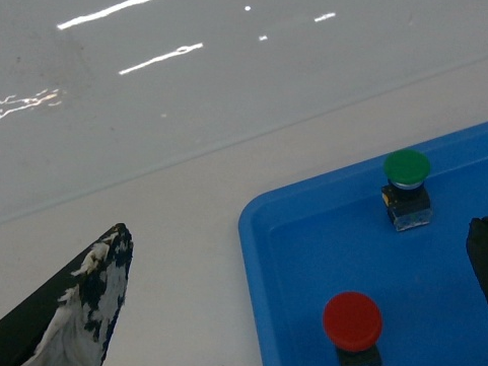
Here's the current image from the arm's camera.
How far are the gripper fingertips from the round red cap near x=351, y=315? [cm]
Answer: 19.1
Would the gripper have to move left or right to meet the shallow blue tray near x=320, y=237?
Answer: right
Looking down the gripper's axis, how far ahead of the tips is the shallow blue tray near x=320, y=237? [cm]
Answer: 22.0
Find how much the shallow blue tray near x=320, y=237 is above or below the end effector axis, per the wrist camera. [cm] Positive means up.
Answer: -21.1
